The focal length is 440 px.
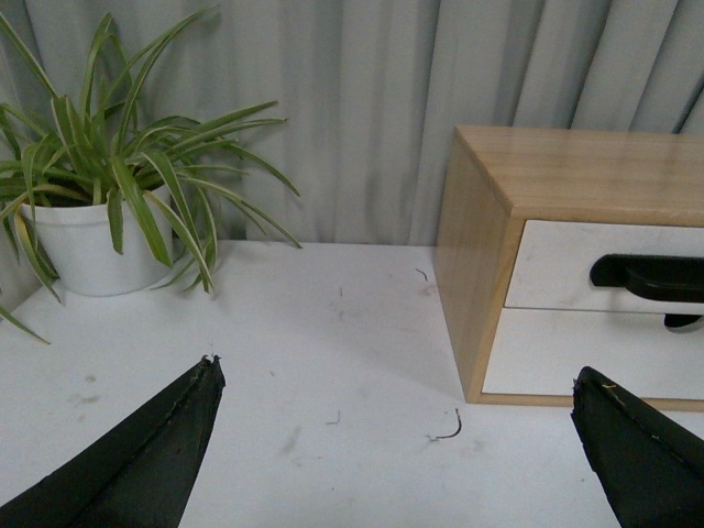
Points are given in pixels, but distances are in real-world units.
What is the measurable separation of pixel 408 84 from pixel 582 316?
367 mm

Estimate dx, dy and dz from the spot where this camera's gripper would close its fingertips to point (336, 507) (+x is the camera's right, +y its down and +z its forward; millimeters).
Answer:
(-21, 160, 232)

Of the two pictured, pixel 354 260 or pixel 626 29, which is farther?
pixel 354 260

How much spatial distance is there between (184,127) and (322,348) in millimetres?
368

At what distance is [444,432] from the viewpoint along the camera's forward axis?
0.40 metres

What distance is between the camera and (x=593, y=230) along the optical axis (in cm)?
32.6

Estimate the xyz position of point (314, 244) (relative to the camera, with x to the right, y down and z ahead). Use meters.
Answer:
(-0.061, -0.041, 0.715)

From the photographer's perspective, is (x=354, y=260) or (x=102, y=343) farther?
(x=354, y=260)

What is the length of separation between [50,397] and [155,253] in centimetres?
17.0

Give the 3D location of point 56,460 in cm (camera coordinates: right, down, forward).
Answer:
(-24.5, 15.8, 36.1)

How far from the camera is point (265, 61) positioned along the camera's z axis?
56.5 cm

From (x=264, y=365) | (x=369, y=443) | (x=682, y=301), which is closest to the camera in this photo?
(x=682, y=301)

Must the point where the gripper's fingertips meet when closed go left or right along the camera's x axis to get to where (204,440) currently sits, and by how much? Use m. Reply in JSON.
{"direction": "left", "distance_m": 0.040}

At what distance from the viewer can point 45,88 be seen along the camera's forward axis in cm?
52.0

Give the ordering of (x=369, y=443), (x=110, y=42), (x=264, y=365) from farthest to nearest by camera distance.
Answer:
1. (x=110, y=42)
2. (x=264, y=365)
3. (x=369, y=443)

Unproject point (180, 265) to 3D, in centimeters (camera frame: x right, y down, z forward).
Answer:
(-24.7, -0.7, 63.4)

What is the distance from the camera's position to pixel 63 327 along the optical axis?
1.672ft

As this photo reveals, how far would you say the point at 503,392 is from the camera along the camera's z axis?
1.376 ft

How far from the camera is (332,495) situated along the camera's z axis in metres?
0.34

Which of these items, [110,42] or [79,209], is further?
[110,42]

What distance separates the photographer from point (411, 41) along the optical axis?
542 mm

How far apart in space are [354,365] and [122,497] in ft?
1.36

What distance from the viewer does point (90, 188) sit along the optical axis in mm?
528

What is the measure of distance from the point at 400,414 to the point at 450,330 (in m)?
0.14

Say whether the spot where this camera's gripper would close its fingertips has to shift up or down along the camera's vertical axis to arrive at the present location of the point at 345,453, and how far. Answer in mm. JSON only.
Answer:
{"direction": "down", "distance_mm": 136}

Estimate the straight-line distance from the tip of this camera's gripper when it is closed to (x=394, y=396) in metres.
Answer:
0.35

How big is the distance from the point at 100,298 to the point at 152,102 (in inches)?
10.73
